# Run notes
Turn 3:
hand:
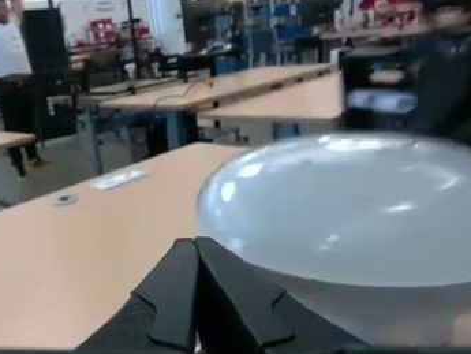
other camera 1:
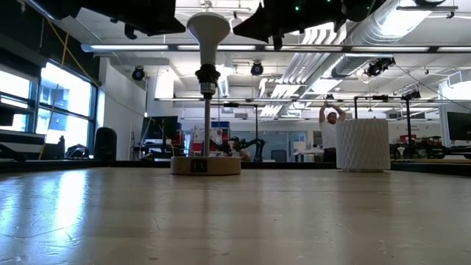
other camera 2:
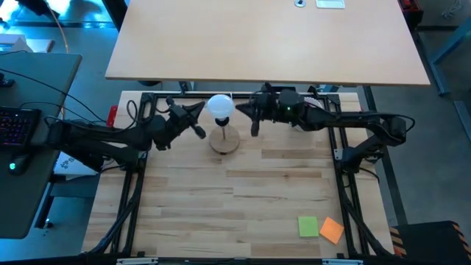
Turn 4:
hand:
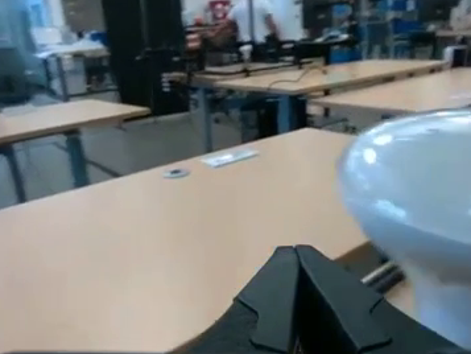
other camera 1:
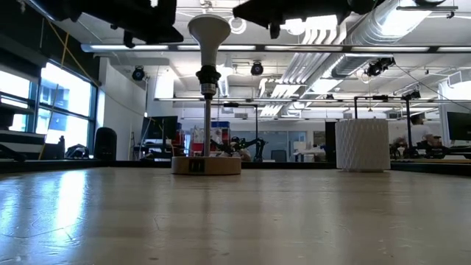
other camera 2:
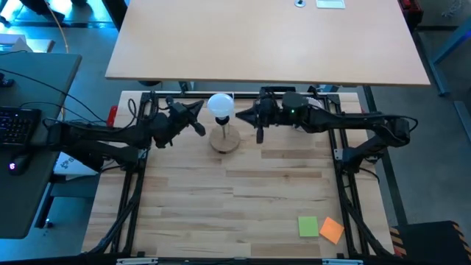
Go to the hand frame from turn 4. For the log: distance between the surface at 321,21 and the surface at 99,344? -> About 422 cm.
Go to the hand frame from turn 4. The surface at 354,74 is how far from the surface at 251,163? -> Estimated: 173 cm.
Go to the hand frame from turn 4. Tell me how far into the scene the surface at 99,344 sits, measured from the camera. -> That's 55 cm.
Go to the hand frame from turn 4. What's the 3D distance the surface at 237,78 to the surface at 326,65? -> It comes to 80 cm.
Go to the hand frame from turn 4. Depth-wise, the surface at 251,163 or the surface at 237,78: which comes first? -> The surface at 251,163.
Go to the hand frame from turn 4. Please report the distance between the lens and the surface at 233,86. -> Around 270 cm.
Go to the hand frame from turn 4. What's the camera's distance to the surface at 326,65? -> It's roughly 336 cm from the lens.
